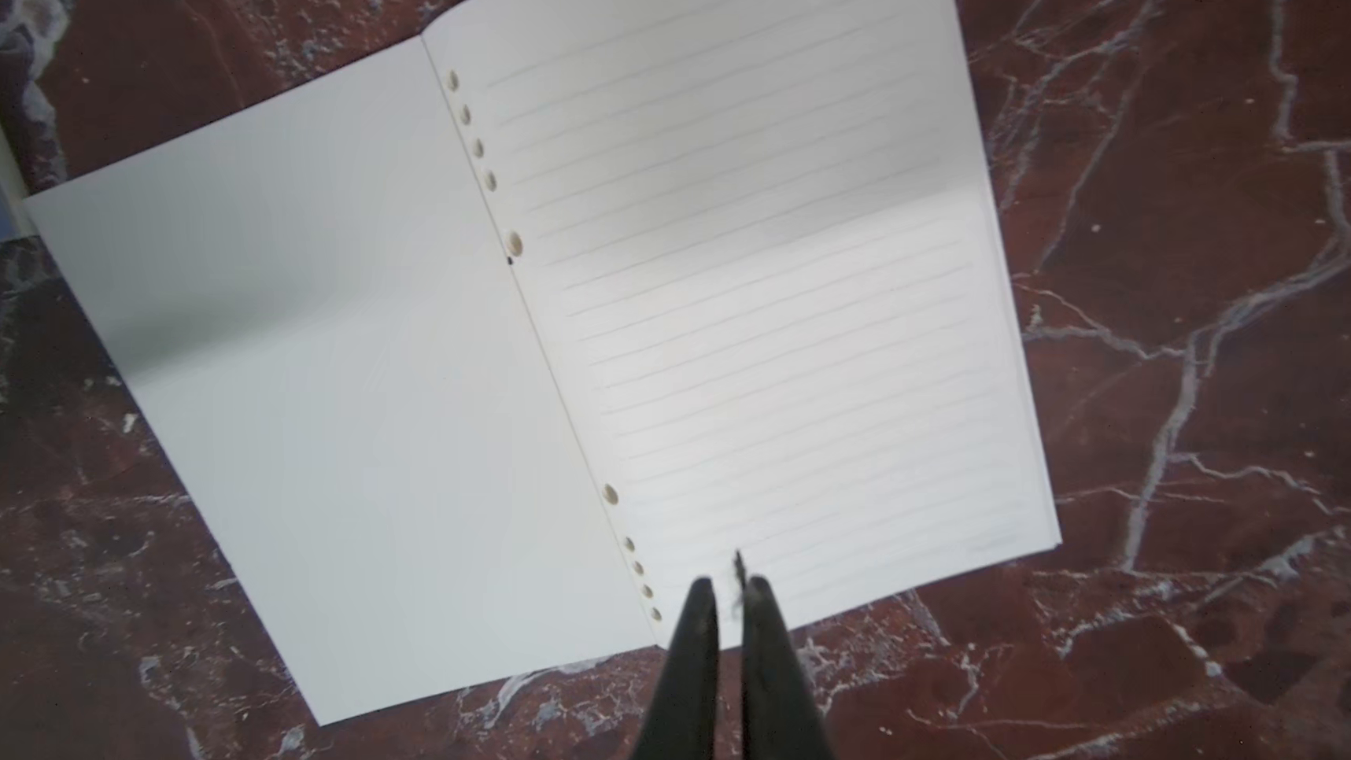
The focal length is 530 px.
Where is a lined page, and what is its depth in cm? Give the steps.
Position in the image: (710, 91)
Opposite edges: (545, 348), (987, 188)
Size in the image = sqrt((987 - 545)^2 + (348 - 188)^2) = 470 px
Real size ≈ 15.0 cm
Distance = focal length * real size / size in the image = 530 * 15.0 / 470 = 16.9 cm
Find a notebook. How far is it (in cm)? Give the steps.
Position in the image: (558, 311)
Opposite edges: (185, 483), (988, 187)
Size in the image = sqrt((988 - 185)^2 + (483 - 187)^2) = 856 px
Real size ≈ 30.0 cm
Distance = focal length * real size / size in the image = 530 * 30.0 / 856 = 18.6 cm
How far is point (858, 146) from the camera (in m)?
0.161
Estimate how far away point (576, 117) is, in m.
0.163
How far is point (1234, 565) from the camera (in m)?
0.191
